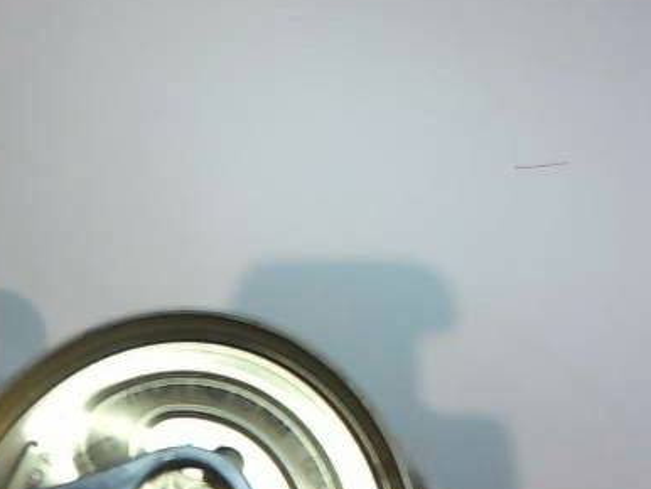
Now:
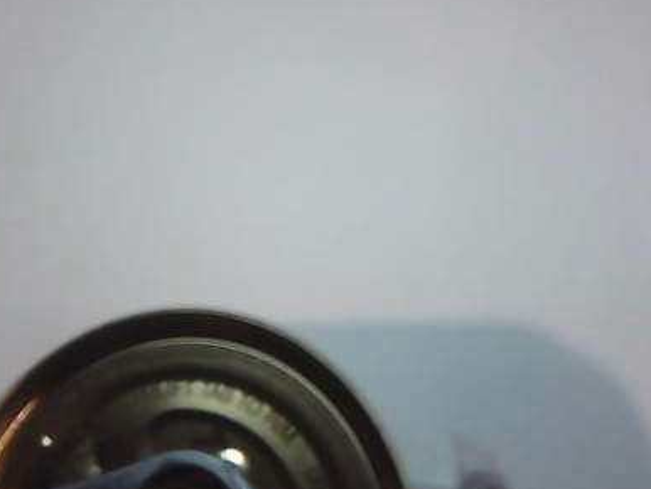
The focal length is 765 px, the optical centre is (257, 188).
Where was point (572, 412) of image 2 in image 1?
out of view
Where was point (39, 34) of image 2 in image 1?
hidden
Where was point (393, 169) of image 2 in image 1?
out of view
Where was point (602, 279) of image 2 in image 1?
out of view
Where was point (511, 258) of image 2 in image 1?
out of view
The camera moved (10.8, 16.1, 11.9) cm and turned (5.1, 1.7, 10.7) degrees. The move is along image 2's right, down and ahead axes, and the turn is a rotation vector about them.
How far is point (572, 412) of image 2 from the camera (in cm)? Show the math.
Same point in image 1: out of view, so can't triangulate
Depth by eye ≈ 12.2 cm
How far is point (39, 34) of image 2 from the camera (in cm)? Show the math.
Same point in image 1: hidden, so can't triangulate
Depth by eye ≈ 17.0 cm
